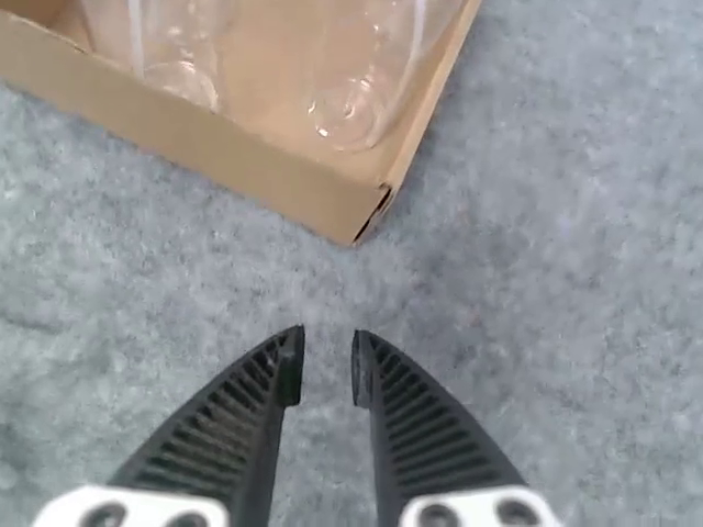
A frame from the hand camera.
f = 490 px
Which of point <204, 503> and point <470, 92> is at the greater distance from the camera?
1: point <204, 503> 2: point <470, 92>
2

checking depth order, point <458, 505> or point <142, 216> nearer the camera?
1: point <458, 505> 2: point <142, 216>
1

